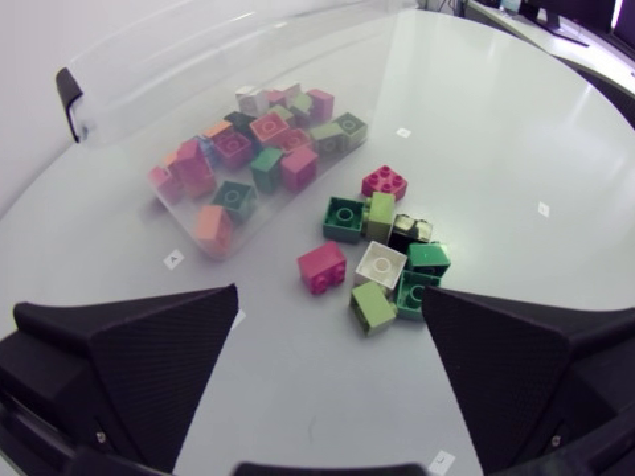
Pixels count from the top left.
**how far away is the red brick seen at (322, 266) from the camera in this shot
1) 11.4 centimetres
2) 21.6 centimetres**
2) 21.6 centimetres

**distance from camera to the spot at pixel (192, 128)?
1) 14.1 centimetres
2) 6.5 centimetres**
1) 14.1 centimetres

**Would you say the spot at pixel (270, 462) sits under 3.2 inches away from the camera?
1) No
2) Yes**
1) No

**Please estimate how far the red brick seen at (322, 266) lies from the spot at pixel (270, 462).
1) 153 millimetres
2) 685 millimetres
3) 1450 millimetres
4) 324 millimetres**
1) 153 millimetres

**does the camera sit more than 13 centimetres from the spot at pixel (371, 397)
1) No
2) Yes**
2) Yes

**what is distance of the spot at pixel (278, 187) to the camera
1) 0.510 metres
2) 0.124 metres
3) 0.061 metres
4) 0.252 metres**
4) 0.252 metres

